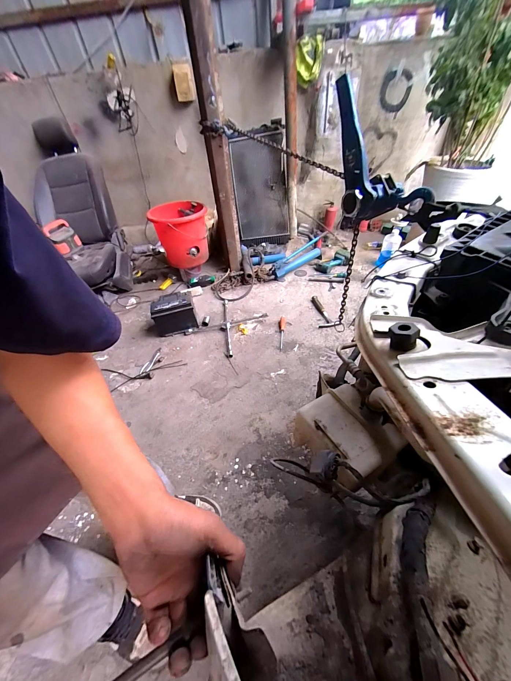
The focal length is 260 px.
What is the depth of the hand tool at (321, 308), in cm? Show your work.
Edges: (312, 296), (329, 323)
Actual size parallel to the image plane ≈ 20.6 cm
Size in the image = √((329 − 312)² + (323 − 296)²) = 32 px
Distance from the camera = focal length × actual size / size in the image = 260 × 20.6 / 32 = 167.4 cm
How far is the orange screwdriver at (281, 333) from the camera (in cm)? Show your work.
Edges: (283, 316), (279, 350)
Actual size parallel to the image plane ≈ 20.2 cm
Size in the image = √((283 − 279)² + (350 − 316)²) = 34 px
Distance from the camera = focal length × actual size / size in the image = 260 × 20.2 / 34 = 154.5 cm
